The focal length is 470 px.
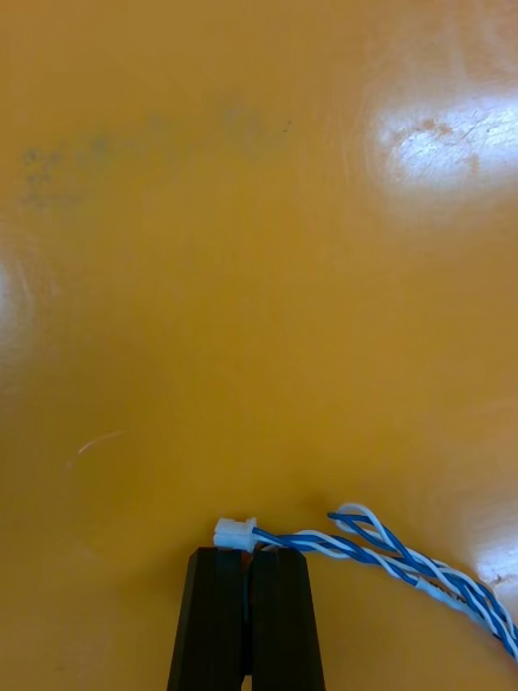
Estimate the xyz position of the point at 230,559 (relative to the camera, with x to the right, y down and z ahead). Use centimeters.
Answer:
(-0.6, 4.4, 9.7)

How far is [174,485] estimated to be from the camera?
10.3cm

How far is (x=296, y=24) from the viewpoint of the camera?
8.8cm

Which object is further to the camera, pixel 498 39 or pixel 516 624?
pixel 516 624

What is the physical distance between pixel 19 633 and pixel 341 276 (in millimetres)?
109

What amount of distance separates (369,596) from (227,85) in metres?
0.115

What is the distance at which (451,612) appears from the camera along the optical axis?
4.33 inches

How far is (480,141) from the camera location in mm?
92

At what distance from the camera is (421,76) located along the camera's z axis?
0.295ft

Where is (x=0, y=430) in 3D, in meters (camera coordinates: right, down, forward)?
(-0.056, 0.018, 0.099)

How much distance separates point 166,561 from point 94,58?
0.349 feet

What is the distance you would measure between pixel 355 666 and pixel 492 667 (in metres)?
0.033

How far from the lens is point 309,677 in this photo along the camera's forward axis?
0.075 m

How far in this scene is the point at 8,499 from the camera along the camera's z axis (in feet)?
0.335

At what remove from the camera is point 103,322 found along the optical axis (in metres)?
0.096

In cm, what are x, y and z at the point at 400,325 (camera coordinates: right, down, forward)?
(3.0, -0.4, 9.8)

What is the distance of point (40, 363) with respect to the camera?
9.7cm
